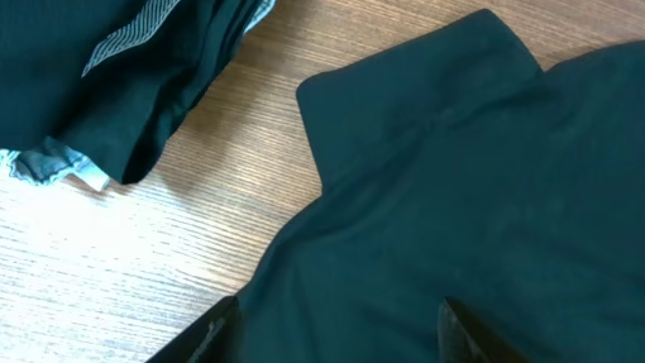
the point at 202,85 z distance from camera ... 201 millimeters.
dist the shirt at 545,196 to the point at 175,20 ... 247 millimeters.
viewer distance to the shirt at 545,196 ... 267 millimeters.
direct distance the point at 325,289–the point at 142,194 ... 119 millimeters.
